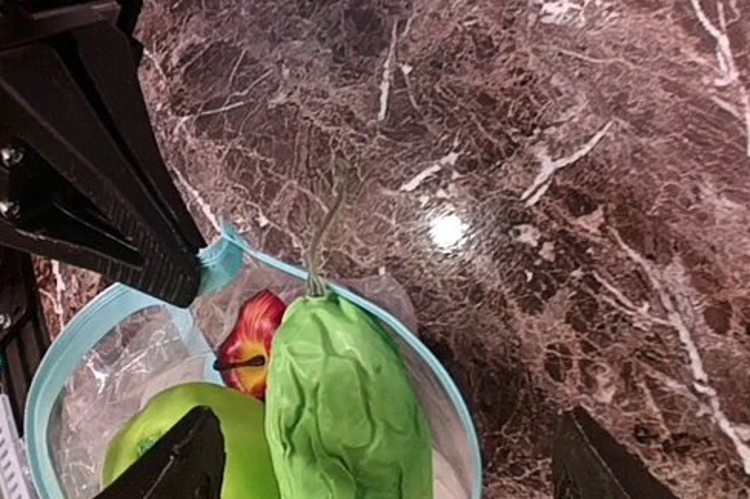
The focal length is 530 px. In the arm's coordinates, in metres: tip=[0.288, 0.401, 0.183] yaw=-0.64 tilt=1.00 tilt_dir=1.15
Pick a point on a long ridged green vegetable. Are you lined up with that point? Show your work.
Long ridged green vegetable: at (345, 416)
Where the gripper would land if lowered straight down: (500, 436)
Gap right in the picture ≈ -0.014 m
Gap up in the picture ≈ 0.006 m
Picture right, in the arm's axes = (cos(yaw), sin(yaw)) = (cos(-0.64), sin(-0.64)) = (0.802, -0.597)
Picture up, in the arm's axes = (-sin(yaw), cos(yaw)) = (0.597, 0.802)
Move = gap right × picture right + gap up × picture up = -0.014 × (0.802, -0.597) + 0.006 × (0.597, 0.802) = (-0.008, 0.013) m
Goal = tip + move = (0.288, 0.401) + (-0.008, 0.013) = (0.280, 0.414) m
Distance to move = √((-0.008)² + 0.013²) = 0.015 m
Lined up (within 0.02 m)? 0.015 < 0.02, so yes
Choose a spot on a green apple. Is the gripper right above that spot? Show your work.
Green apple: at (249, 493)
Where the gripper would land if lowered straight down: (500, 436)
Gap right in the picture ≈ -0.055 m
Gap up in the picture ≈ -0.018 m
Picture right, in the arm's axes = (cos(yaw), sin(yaw)) = (cos(-0.64), sin(-0.64)) = (0.802, -0.597)
Picture up, in the arm's axes = (-sin(yaw), cos(yaw)) = (0.597, 0.802)
Move = gap right × picture right + gap up × picture up = -0.055 × (0.802, -0.597) + (-0.018) × (0.597, 0.802) = (-0.055, 0.018) m
Goal = tip + move = (0.288, 0.401) + (-0.055, 0.018) = (0.233, 0.419) m
Distance to move = √((-0.055)² + 0.018²) = 0.058 m
Lined up (within 0.02 m)? 0.058 ≥ 0.02, so no
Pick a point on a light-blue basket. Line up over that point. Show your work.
Light-blue basket: at (105, 312)
Where the gripper would land if lowered straight down: (500, 436)
Gap right in the picture ≈ -0.097 m
Gap up in the picture ≈ 0.032 m
Picture right, in the arm's axes = (cos(yaw), sin(yaw)) = (cos(-0.64), sin(-0.64)) = (0.802, -0.597)
Picture up, in the arm's axes = (-sin(yaw), cos(yaw)) = (0.597, 0.802)
Move = gap right × picture right + gap up × picture up = -0.097 × (0.802, -0.597) + 0.032 × (0.597, 0.802) = (-0.059, 0.084) m
Goal = tip + move = (0.288, 0.401) + (-0.059, 0.084) = (0.229, 0.485) m
Distance to move = √((-0.059)² + 0.084²) = 0.103 m
Lined up before moving (within 0.02 m)? 0.103 ≥ 0.02, so no
